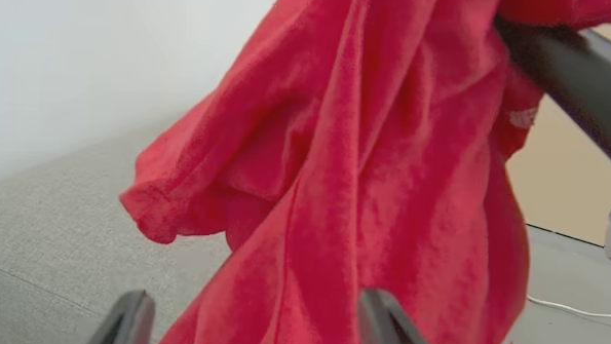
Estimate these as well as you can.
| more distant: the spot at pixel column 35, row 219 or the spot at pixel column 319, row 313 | The spot at pixel column 35, row 219. |
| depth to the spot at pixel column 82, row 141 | 0.846 metres. |
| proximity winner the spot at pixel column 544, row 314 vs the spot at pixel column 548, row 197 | The spot at pixel column 544, row 314. |
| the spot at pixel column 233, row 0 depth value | 1.252 metres. |
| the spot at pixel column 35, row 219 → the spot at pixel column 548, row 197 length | 1.376 metres. |
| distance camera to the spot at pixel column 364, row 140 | 0.160 metres. |
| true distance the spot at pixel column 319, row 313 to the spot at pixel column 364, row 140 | 0.055 metres. |
